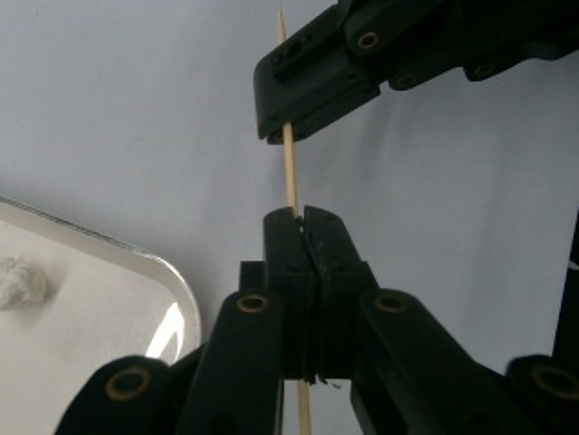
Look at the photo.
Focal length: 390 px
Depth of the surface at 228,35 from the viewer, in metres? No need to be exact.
0.19
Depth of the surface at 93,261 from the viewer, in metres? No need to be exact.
0.16
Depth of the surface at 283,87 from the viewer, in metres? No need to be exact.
0.12
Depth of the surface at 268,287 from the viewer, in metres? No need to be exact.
0.08
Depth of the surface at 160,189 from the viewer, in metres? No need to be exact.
0.17
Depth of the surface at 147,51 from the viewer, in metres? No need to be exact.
0.18
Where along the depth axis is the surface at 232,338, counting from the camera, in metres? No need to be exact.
0.06
